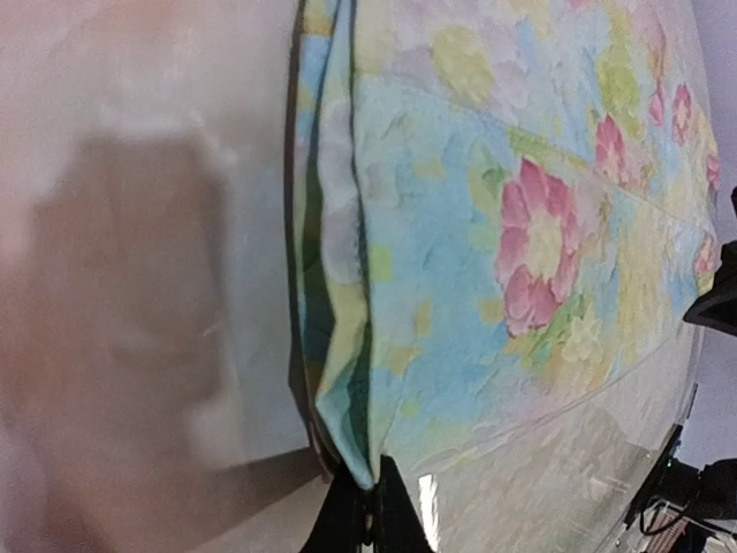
point (312,369) to point (438,356) straight line (millimetres) = 41
distance from camera to point (197,255) (millimetres) = 76
point (189,336) depth estimate (millimetres) = 77
farther from viewpoint point (438,356) vs point (129,201) = point (438,356)
point (312,369) z distance from camera (millimetres) = 93
point (387,380) depth (from camera) (millimetres) = 106
dist point (129,201) to point (189,336) (millimetres) = 31
